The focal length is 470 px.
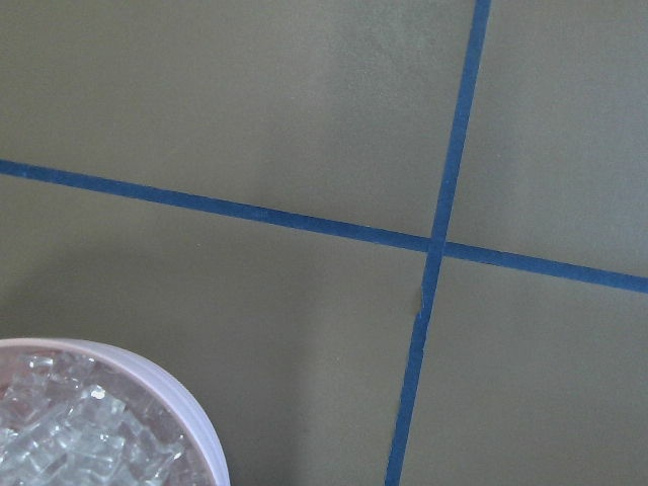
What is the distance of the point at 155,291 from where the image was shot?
32.4 cm

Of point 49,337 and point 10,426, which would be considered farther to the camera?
point 49,337

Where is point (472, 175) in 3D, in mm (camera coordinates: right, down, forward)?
(99, -44, 316)

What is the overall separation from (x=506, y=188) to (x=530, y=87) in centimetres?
7.0

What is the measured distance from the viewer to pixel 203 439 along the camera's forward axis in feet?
0.76

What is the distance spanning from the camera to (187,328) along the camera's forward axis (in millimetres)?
323

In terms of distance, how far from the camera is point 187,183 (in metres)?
0.32

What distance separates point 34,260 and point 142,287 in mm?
79

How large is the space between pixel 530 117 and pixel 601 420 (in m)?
0.21

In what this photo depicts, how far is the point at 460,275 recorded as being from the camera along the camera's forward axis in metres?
0.32

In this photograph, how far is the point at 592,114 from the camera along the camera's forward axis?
0.31 meters

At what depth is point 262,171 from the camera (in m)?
0.32

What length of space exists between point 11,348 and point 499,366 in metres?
0.29

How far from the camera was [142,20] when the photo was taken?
327 mm

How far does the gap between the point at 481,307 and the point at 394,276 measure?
0.06 metres

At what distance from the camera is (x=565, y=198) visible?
0.31 meters

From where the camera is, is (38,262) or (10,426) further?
(38,262)

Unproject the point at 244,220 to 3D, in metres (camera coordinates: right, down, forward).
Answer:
(-0.056, -0.015, 0.322)

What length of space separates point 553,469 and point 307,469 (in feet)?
0.54

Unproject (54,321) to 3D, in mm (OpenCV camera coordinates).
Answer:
(-189, 56, 327)
